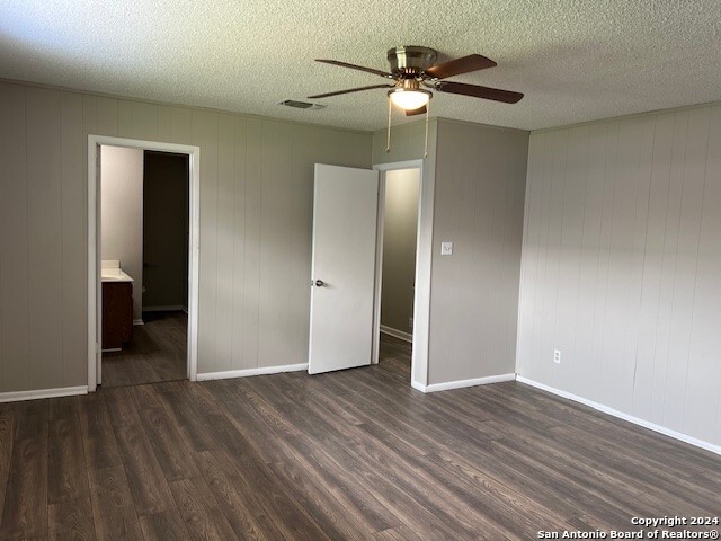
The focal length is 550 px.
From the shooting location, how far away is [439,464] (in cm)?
337

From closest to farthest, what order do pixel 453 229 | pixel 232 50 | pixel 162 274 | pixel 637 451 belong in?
pixel 232 50
pixel 637 451
pixel 453 229
pixel 162 274

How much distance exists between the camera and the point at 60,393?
426 cm

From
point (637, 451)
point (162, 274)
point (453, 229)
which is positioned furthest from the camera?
point (162, 274)

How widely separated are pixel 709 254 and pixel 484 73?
2.03 metres

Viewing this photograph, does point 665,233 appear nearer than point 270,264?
Yes

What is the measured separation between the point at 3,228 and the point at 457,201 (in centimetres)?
353

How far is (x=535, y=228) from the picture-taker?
5.04 metres

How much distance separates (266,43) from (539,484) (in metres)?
2.85

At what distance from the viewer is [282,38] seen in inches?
109

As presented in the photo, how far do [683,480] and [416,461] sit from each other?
1.58 meters

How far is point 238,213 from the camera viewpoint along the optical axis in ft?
16.0

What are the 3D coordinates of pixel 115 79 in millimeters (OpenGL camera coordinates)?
(-1669, 1301, -3746)

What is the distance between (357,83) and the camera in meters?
3.60

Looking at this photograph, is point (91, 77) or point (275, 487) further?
point (91, 77)

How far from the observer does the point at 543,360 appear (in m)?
5.00

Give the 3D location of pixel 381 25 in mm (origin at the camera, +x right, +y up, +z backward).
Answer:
(95, 1122, -2518)

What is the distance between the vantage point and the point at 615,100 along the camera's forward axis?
3.75 meters

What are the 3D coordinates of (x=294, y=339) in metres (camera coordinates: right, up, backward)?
(-0.63, -0.67, -5.29)

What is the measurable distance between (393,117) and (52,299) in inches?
122

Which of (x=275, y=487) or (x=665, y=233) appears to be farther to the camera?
(x=665, y=233)

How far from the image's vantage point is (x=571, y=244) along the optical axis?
470 centimetres

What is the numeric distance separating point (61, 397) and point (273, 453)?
1949mm
